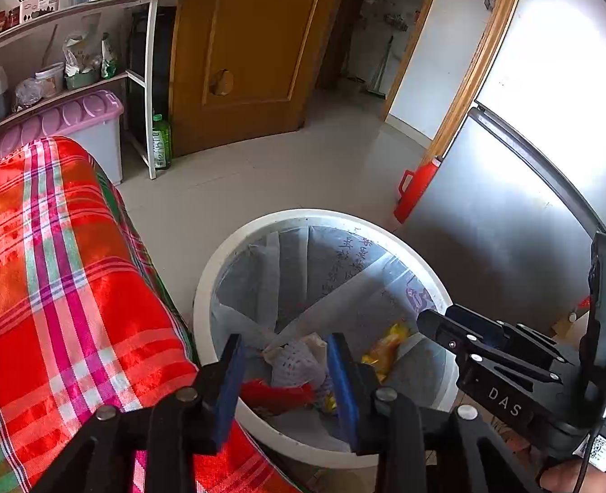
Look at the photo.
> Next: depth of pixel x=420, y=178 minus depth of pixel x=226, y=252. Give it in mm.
774 millimetres.
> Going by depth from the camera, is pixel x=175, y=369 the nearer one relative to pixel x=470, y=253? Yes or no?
Yes.
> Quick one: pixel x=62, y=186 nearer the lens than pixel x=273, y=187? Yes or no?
Yes.
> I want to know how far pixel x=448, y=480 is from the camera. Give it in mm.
46 millimetres.
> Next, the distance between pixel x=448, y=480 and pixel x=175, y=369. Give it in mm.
122 millimetres.
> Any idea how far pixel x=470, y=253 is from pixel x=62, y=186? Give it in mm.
724 millimetres.
